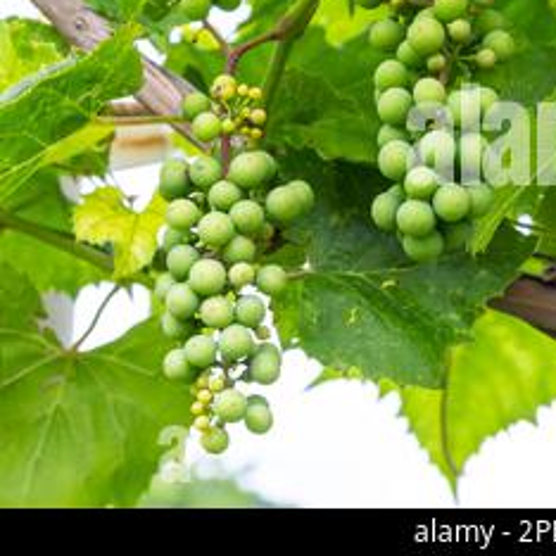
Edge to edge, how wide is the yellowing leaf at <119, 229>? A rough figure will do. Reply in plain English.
Roughly 4 cm.
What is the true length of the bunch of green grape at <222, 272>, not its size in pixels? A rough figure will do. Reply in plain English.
About 14 cm, I think.
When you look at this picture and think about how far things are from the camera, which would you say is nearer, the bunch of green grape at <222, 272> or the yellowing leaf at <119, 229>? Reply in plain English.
It looks like the bunch of green grape is nearer.
